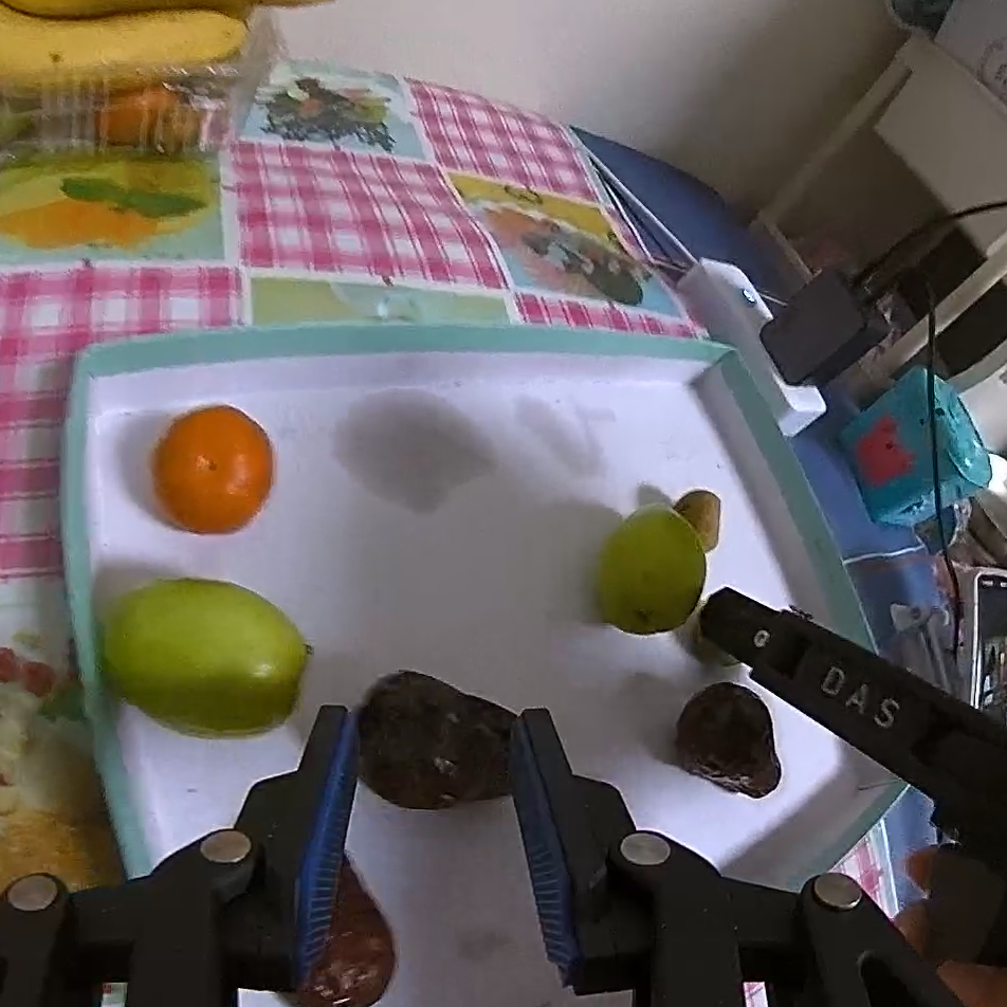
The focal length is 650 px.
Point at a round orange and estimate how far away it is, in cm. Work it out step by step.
Pixel: (213, 460)
Edge pixels: (213, 406), (213, 533)
Size in pixels = 533 - 406 = 127 px
Physical size ~ 3.6 cm
Depth = focal length * physical size / size in pixels = 650 * 3.6 / 127 = 18.4 cm
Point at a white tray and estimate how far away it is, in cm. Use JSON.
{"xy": [454, 474], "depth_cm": 23.3}
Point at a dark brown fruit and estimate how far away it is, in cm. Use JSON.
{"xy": [724, 736], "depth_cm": 19.6}
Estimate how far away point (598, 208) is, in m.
0.384
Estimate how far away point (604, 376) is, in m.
0.284
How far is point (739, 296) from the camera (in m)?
0.349
